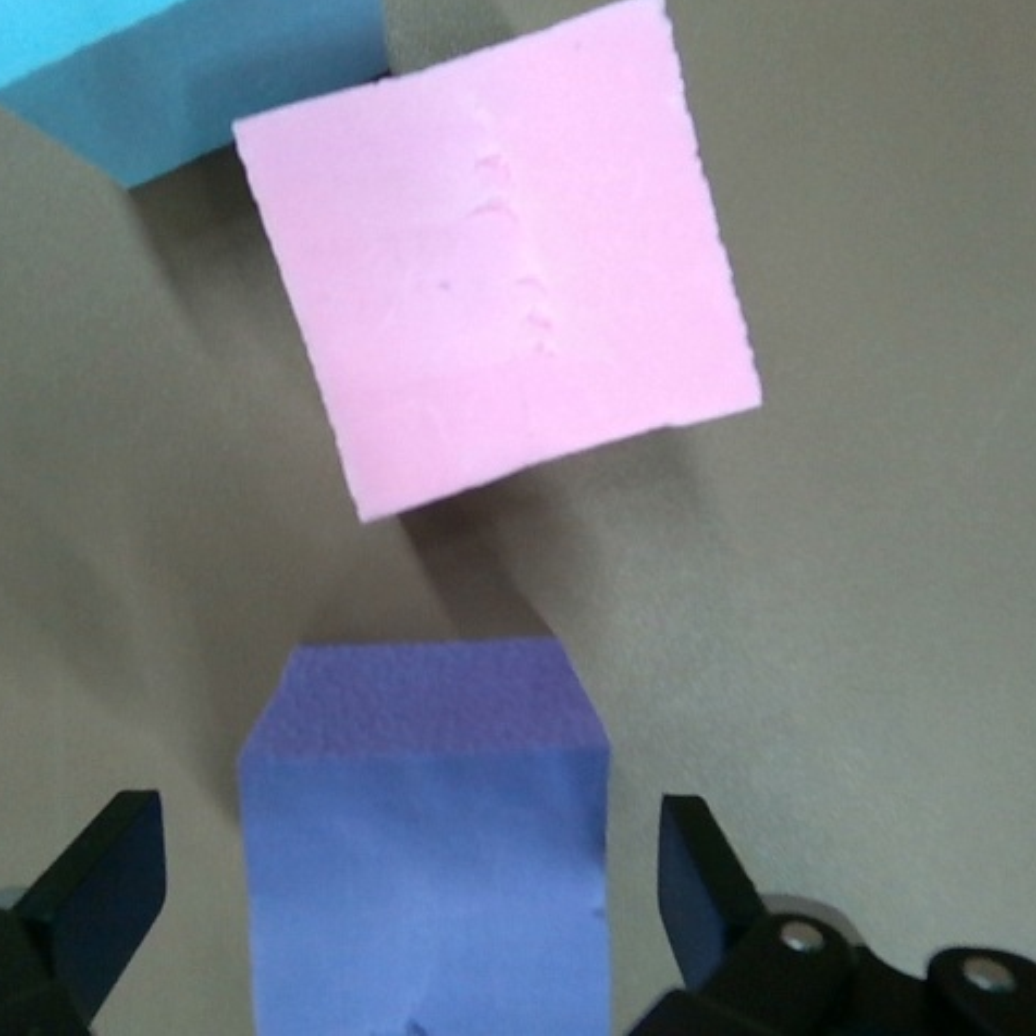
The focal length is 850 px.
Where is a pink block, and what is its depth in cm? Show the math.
Pixel: (501, 277)
Edge pixels: (299, 326), (710, 197)
Size in the image = sqrt((710 - 299)^2 + (326 - 197)^2) = 431 px
True size: about 6.2 cm
Distance from the camera = focal length * true size / size in the image = 850 * 6.2 / 431 = 12.2 cm
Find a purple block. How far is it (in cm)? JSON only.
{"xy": [425, 843], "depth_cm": 13.3}
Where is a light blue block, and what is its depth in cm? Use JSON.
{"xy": [155, 66], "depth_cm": 12.8}
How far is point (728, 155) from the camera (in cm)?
17.7
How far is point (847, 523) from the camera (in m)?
0.191
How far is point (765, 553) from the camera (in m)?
0.191
